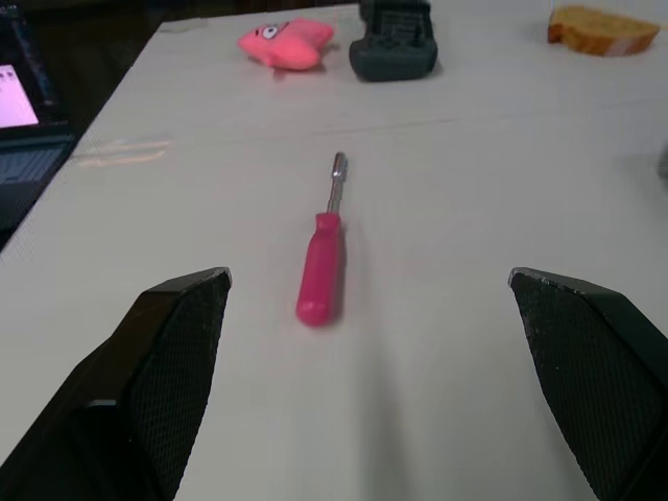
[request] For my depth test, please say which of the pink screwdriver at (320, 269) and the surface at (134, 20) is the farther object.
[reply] the surface at (134, 20)
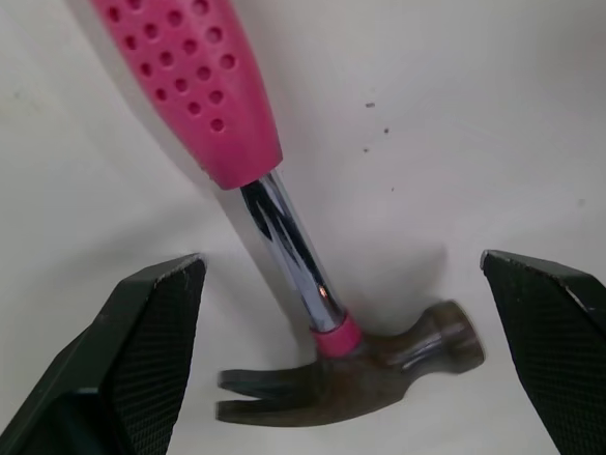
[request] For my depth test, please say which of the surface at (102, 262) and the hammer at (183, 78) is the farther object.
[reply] the surface at (102, 262)
